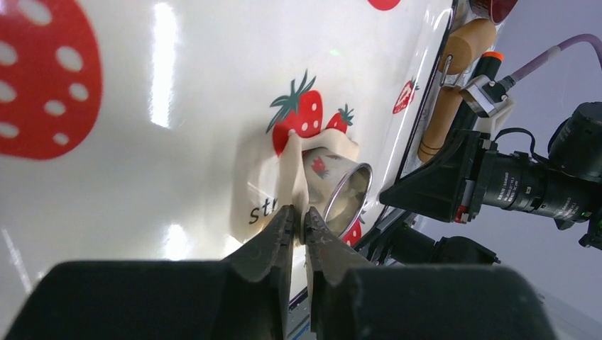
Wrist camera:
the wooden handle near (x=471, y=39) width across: 4 centimeters.
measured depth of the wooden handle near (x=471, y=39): 31 centimeters.
